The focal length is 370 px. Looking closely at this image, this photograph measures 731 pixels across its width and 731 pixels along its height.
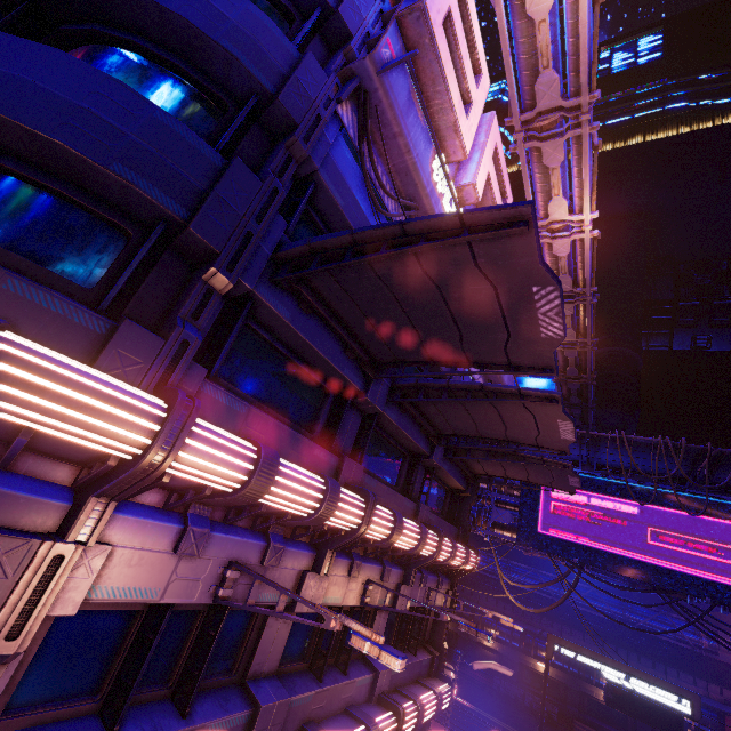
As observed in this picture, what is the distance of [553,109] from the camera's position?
13.3 metres

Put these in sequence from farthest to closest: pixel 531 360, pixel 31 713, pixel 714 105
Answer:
pixel 714 105 > pixel 531 360 > pixel 31 713

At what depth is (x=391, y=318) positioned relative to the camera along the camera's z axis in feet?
23.8

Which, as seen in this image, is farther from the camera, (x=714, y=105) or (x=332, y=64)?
(x=714, y=105)

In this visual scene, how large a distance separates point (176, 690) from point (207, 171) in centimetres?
813

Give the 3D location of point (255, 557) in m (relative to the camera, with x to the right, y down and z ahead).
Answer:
(-1.95, 3.41, 6.48)

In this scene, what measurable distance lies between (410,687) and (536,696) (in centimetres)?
2817

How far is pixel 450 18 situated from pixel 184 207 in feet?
25.6

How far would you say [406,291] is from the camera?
251 inches

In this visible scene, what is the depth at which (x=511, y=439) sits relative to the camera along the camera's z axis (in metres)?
11.4

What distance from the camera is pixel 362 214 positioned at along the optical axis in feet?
28.5

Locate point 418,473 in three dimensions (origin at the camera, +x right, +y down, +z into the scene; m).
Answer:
(1.81, 3.68, 12.45)

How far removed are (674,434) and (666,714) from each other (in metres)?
64.3

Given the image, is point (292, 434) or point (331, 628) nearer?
point (331, 628)

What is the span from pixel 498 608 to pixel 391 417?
1497 inches

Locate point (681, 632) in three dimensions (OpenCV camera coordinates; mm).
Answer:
(25814, 21799, 29875)

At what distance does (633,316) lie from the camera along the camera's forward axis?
65375mm

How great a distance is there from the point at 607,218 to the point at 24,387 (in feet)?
271

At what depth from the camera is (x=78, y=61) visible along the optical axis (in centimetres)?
482

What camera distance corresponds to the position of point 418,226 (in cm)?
500

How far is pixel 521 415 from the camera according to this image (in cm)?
947

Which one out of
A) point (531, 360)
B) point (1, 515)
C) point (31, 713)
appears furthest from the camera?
point (531, 360)

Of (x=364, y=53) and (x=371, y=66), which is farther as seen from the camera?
(x=364, y=53)
